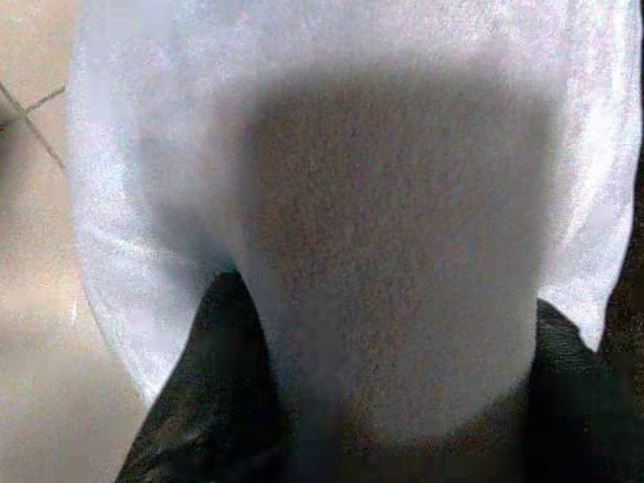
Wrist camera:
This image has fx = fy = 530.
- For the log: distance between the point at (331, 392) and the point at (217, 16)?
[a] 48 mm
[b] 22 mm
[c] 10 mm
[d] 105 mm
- a
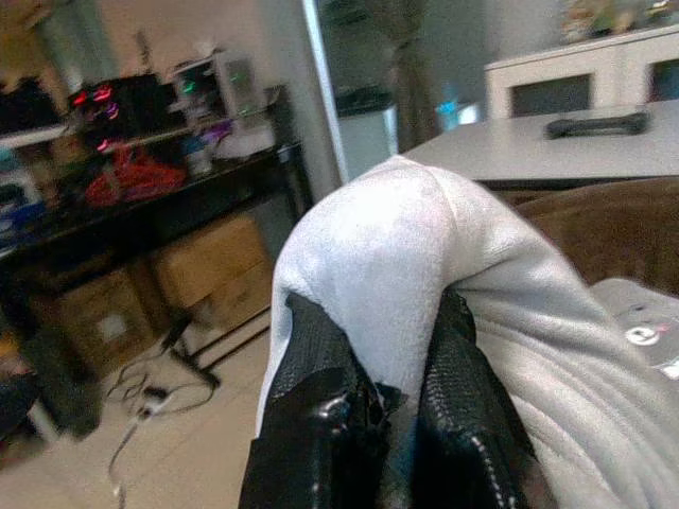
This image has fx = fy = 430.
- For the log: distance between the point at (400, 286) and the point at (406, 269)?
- 3 mm
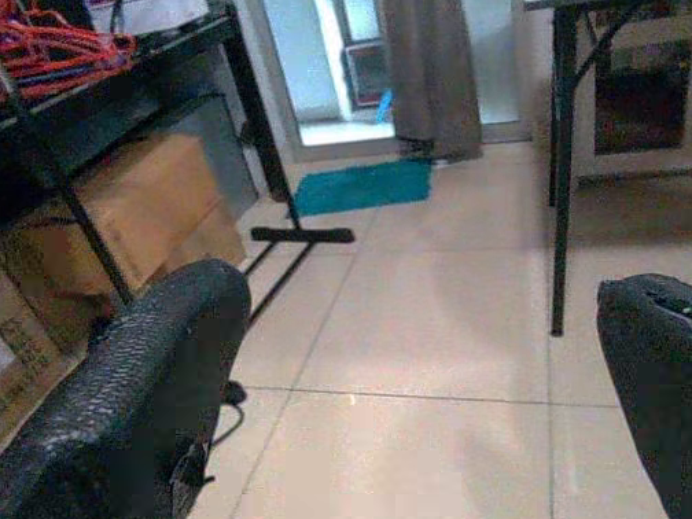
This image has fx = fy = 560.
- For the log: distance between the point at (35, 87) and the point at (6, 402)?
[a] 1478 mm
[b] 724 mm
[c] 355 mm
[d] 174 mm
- b
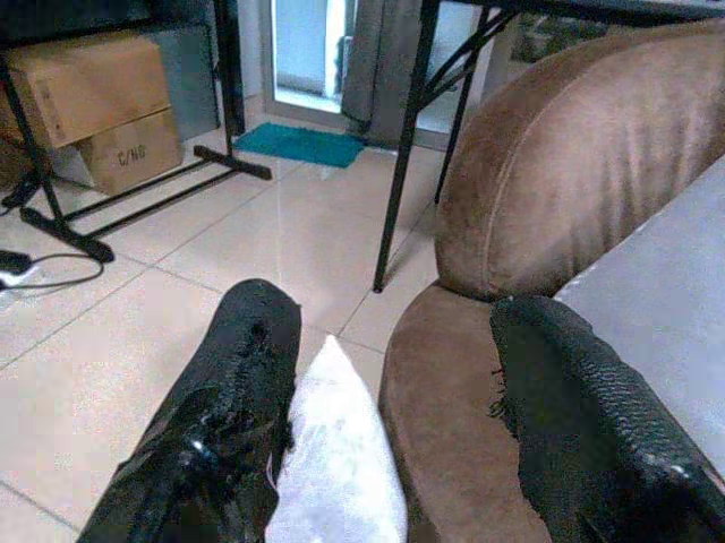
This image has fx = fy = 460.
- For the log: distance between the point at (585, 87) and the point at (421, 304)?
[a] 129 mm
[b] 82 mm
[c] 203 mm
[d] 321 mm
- d
